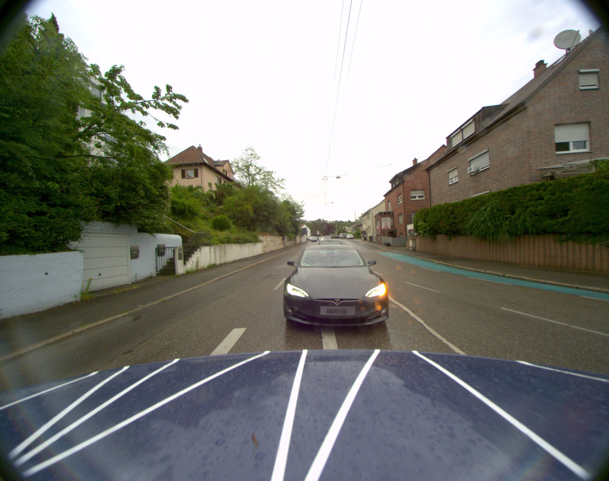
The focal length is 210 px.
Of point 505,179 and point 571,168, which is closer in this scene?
point 571,168

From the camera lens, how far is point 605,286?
7236mm

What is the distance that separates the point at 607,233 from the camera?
8.30 metres

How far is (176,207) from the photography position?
14.5m

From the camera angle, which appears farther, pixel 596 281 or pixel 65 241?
pixel 596 281

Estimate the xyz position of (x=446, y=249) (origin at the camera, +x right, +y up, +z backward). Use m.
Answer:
(10.38, -0.51, -15.79)

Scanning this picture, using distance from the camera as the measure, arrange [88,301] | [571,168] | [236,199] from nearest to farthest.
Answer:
[88,301] → [571,168] → [236,199]

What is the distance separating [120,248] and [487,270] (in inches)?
662

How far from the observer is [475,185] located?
1603cm

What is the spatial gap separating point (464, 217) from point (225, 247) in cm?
1594

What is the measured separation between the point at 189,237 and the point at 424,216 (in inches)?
697

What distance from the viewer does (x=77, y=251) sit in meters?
7.30

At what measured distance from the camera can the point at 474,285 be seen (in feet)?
25.5

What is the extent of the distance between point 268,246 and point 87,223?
831 inches

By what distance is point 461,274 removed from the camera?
10.2 m

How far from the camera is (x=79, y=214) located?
606 cm

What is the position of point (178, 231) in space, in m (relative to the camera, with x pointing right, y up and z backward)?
(-8.22, 0.75, -13.80)

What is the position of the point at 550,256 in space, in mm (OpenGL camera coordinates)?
(11236, -600, -9808)

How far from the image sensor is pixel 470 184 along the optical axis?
16543 mm

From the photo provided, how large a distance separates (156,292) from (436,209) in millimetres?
17737

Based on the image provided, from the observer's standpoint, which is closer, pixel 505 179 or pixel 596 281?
pixel 596 281

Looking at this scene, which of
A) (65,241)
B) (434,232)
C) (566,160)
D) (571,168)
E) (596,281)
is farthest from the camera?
(434,232)

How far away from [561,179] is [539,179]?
30.9 inches
